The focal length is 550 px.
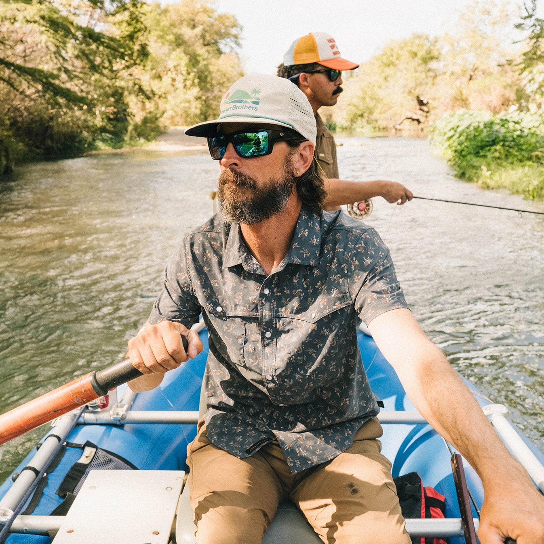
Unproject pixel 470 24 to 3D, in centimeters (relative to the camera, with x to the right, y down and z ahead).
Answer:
(961, -1202, 2657)

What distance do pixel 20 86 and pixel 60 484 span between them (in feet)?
46.0

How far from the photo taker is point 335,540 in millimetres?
1334

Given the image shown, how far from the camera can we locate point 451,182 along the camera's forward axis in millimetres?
12246

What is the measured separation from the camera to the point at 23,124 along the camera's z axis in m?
18.2

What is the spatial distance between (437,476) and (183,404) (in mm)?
1114

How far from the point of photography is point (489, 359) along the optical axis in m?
4.22

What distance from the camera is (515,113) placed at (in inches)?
524

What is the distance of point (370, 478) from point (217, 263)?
0.72 meters

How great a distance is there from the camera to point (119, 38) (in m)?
13.6

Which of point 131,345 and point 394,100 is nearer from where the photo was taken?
point 131,345

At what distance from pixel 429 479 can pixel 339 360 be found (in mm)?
755

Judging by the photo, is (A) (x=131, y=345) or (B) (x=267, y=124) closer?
(A) (x=131, y=345)

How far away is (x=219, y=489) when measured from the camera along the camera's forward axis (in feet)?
4.61

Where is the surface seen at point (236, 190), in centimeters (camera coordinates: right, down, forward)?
(-10, -24, 160)

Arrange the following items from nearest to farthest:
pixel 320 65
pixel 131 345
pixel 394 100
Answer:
pixel 131 345
pixel 320 65
pixel 394 100

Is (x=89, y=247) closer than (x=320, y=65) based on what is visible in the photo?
No

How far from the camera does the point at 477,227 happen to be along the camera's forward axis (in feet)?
28.8

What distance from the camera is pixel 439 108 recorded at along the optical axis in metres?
23.9

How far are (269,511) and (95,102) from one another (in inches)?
657

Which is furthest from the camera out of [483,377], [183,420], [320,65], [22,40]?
[22,40]

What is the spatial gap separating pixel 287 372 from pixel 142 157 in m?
20.7

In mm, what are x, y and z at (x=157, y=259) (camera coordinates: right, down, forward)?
(-1487, -160, 7106)
